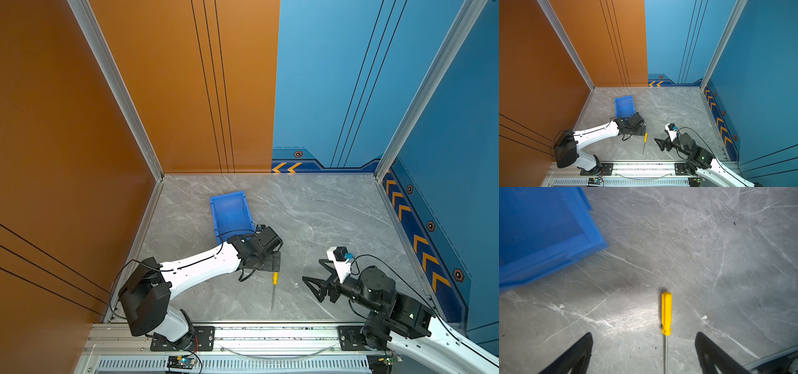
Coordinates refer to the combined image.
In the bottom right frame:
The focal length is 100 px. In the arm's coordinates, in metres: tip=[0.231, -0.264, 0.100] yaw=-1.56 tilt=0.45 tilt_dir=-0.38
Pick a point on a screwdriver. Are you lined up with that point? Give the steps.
Screwdriver: pixel (666, 313)
Spot straight below the gripper: (635, 308)
Gap right in the picture ~ 0.049 m
Gap up in the picture ~ -0.006 m
Picture right, in the arm's axes = (cos(yaw), sin(yaw)) = (cos(-1.56), sin(-1.56)) = (0.011, -1.000)
Picture up, in the arm's axes = (-sin(yaw), cos(yaw)) = (1.000, 0.011)
Move = gap right * picture right + gap up * picture up = 0.049 * (0.011, -1.000) + (-0.006) * (1.000, 0.011) = (-0.005, -0.049) m
Goal = tip + move = (0.231, -0.264) + (-0.005, -0.049) = (0.226, -0.313) m
Distance to move = sqrt((-0.005)**2 + (-0.049)**2) = 0.049 m
Lined up (within 0.02 m)? 0.049 >= 0.02, so no
